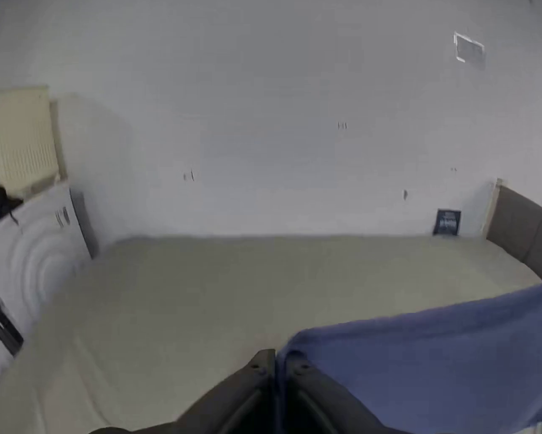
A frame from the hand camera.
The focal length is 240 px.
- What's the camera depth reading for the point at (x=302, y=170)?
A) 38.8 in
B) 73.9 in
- A)
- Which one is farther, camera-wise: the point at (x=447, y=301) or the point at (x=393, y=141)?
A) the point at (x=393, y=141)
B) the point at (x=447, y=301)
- A)
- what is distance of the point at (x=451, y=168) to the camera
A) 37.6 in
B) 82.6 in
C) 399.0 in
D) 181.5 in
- A)
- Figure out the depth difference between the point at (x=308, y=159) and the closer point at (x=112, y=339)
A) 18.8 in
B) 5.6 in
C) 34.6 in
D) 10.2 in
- A)
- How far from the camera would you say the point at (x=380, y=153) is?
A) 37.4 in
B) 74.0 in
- A)
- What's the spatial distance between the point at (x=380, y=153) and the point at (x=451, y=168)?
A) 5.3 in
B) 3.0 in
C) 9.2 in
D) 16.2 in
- D)
